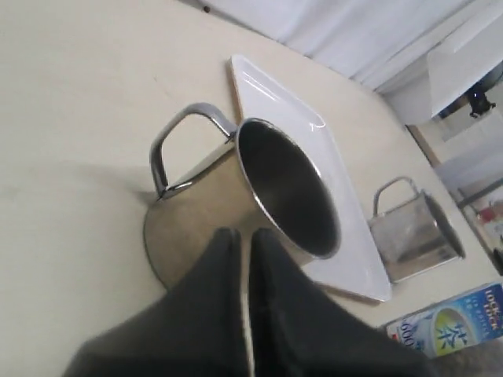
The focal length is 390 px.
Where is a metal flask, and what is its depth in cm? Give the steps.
Position in the image: (273, 192)
Endpoints: (158, 199), (317, 171)
Apparent size = sqrt((317 - 158)^2 + (199 - 171)^2) = 161 px
Actual size ≈ 9.7 cm
Distance = focal length * actual size / apparent size = 390 * 9.7 / 161 = 23.5 cm
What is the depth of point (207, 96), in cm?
35.5
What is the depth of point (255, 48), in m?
0.521
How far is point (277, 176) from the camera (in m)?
0.235
